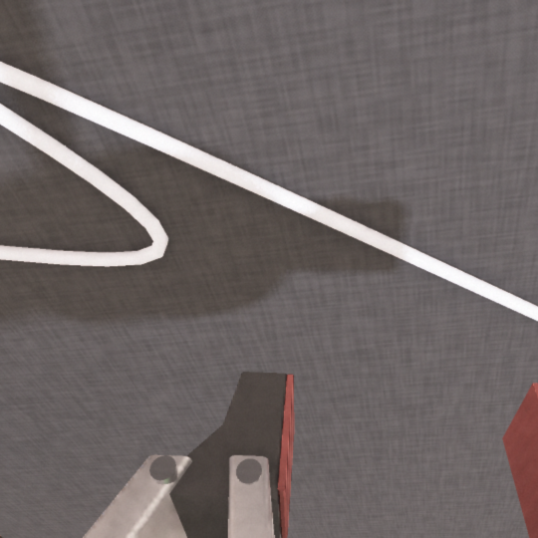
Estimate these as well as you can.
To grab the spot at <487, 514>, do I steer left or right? Right.
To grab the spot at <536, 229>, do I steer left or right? Right.
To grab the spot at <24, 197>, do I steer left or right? Left.
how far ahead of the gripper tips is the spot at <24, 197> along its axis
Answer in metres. It's 0.077 metres.
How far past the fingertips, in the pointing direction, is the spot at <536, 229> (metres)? 0.077 metres forward.
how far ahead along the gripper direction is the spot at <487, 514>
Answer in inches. 2.9 inches ahead.
